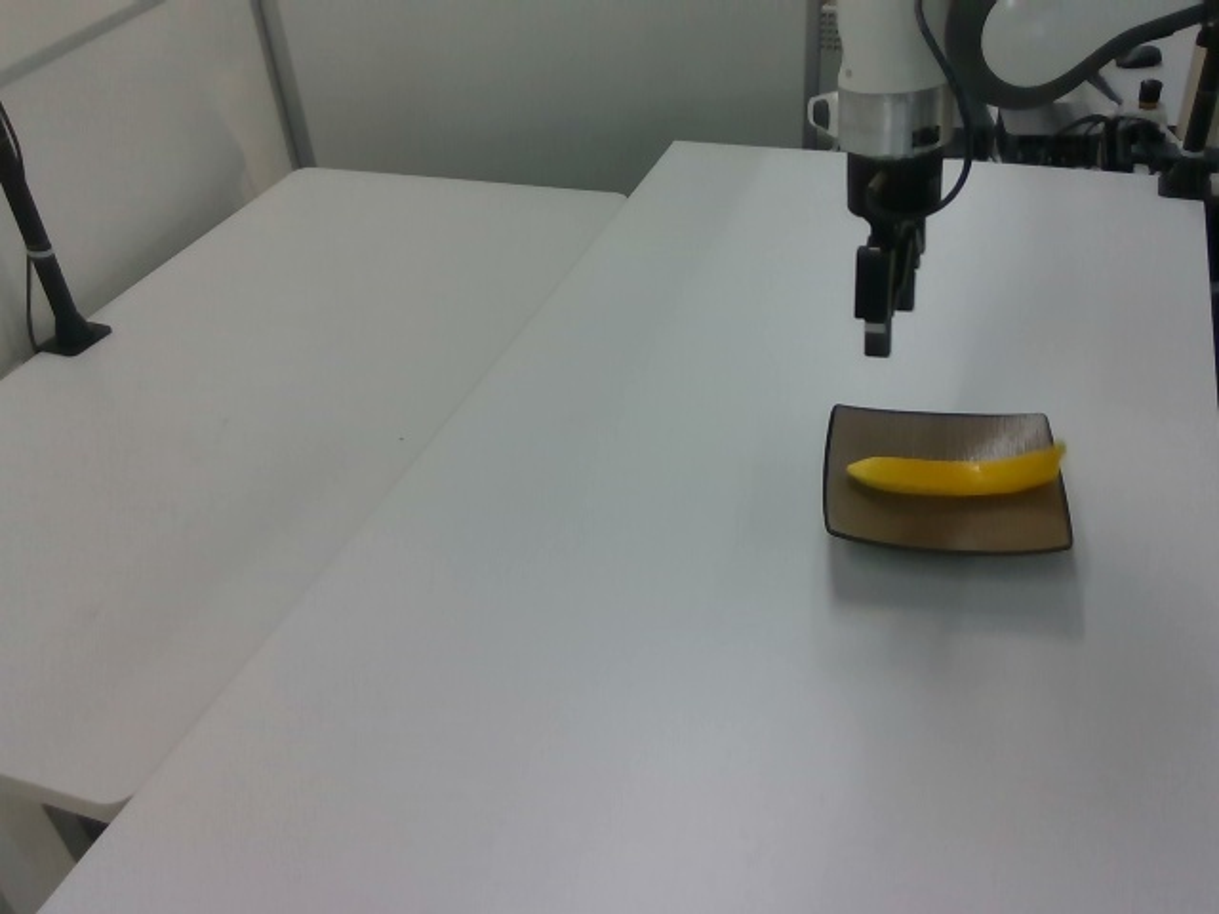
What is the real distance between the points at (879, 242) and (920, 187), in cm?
5.4
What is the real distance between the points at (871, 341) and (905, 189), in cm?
12.8
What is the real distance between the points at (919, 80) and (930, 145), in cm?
5.2
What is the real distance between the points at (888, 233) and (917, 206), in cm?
3.0
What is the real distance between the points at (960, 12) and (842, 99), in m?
0.142
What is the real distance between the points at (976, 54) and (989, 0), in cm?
3.3
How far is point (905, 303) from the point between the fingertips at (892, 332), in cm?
4.4
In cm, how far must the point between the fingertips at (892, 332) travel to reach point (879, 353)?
5.6
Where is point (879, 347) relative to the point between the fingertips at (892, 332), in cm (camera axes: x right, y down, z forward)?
-2.3, 1.8, -4.8
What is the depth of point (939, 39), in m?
0.859
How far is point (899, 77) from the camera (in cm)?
86.4
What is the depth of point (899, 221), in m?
0.928
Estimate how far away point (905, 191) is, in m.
0.915
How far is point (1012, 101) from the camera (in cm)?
78.8
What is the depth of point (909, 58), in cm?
85.8
